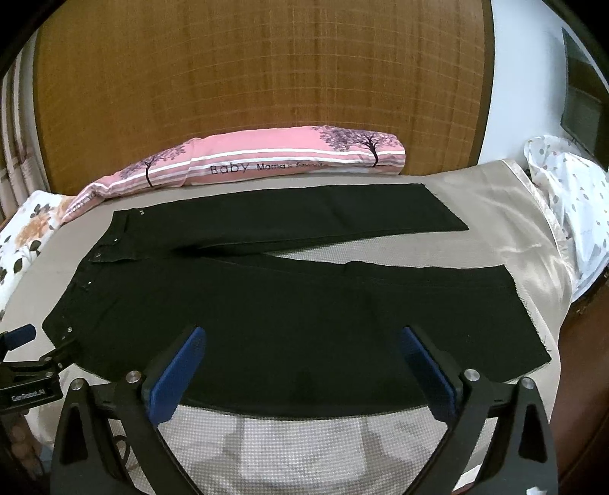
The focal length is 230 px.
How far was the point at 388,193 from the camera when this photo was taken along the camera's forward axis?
480 millimetres

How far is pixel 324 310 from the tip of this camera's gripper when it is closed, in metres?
0.14

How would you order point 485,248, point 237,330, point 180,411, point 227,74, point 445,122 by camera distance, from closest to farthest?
1. point 180,411
2. point 237,330
3. point 485,248
4. point 227,74
5. point 445,122

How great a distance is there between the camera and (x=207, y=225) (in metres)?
0.38

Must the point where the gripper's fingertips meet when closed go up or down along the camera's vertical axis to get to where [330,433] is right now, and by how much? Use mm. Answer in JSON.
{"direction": "down", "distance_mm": 116}

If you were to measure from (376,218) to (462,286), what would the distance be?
193 millimetres

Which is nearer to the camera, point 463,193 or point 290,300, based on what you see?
point 290,300

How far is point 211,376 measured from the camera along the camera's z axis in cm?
20.1

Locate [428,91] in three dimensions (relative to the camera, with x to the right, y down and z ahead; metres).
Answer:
(0.385, -0.512, 0.504)

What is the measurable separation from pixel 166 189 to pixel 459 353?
706 millimetres

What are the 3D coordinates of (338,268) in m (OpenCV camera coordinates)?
(0.048, 0.012, 0.312)

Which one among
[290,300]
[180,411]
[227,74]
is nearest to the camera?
[180,411]

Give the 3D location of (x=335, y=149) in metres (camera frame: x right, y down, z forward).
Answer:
(0.079, -0.266, 0.520)

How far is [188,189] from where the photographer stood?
0.53 meters

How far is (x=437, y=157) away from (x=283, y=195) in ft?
1.88

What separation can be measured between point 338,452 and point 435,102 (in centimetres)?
84.6

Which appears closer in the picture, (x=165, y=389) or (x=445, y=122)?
(x=165, y=389)

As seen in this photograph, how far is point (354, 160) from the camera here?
52.2 cm

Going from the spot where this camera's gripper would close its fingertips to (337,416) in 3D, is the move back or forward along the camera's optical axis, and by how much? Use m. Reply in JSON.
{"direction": "forward", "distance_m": 0.045}

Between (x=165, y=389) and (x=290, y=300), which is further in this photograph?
(x=290, y=300)

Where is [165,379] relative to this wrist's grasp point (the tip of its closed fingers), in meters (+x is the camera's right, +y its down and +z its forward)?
(-0.051, 0.007, -0.062)

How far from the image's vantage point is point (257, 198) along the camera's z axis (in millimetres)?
464

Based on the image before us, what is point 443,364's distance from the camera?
7.1 centimetres

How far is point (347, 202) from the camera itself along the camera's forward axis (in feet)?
1.46

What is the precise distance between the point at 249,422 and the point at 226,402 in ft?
0.10

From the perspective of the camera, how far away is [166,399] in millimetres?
65

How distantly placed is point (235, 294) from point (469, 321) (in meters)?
0.30
